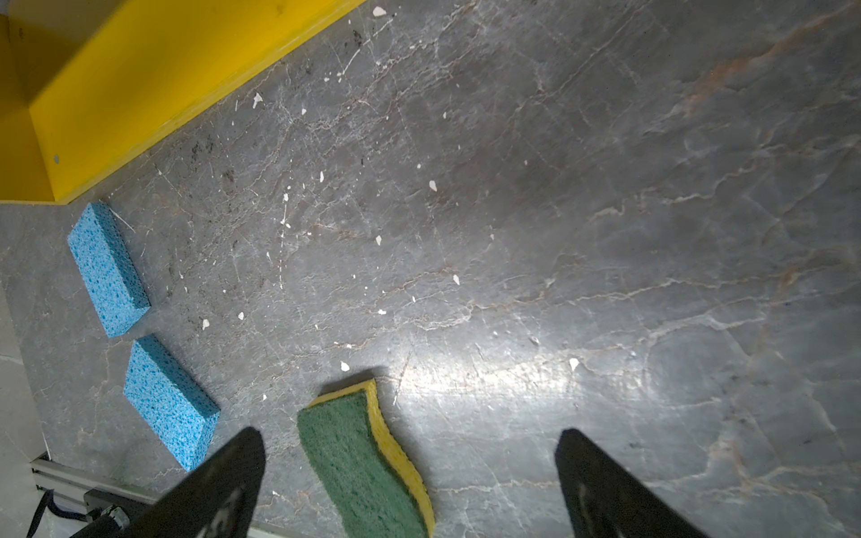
If this photo were flipped top to bottom, which half would the blue sponge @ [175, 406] appear in, left or right?
Answer: left
If a tag for the gripper must sit beside it facing the blue sponge, should it go on the gripper's left or right side?
Answer: left
With a depth crop keeping only points closer than some threshold, which of the scourer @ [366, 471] or the blue sponge could be kept while the other is removed?
Answer: the scourer
